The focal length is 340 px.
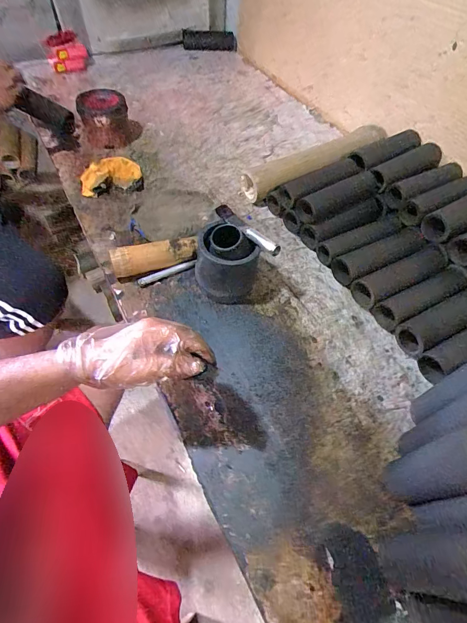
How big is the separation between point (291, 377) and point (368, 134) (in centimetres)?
61.3

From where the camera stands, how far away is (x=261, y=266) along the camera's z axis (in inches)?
26.01

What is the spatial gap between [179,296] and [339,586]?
1.501 ft

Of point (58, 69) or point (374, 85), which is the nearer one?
point (374, 85)

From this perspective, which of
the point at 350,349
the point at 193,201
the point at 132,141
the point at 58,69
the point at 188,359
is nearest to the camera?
the point at 188,359

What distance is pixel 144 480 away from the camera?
917 mm

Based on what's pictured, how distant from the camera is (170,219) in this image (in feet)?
2.26

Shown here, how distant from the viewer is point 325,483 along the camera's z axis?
0.46 m

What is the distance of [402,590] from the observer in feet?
1.29

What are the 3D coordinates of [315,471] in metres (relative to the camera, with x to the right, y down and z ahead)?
(0.110, 0.215, 0.463)

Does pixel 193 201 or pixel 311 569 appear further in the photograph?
pixel 193 201

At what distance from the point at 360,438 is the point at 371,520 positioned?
0.331 feet

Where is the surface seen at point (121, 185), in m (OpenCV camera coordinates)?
(-0.238, -0.267, 0.729)

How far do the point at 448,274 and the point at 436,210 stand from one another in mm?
139

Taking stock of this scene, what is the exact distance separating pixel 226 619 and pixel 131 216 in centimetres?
90.8

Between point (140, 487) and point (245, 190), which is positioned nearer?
point (245, 190)

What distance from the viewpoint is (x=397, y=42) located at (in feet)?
2.44

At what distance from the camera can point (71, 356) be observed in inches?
14.69

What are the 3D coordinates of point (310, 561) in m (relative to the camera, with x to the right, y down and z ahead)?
(0.091, 0.297, 0.408)

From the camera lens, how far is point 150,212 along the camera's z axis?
0.69 metres

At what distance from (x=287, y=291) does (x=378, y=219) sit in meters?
0.23

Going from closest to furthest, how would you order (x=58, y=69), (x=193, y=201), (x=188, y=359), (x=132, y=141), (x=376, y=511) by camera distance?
(x=188, y=359)
(x=376, y=511)
(x=193, y=201)
(x=132, y=141)
(x=58, y=69)

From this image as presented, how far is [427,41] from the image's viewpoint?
699 mm
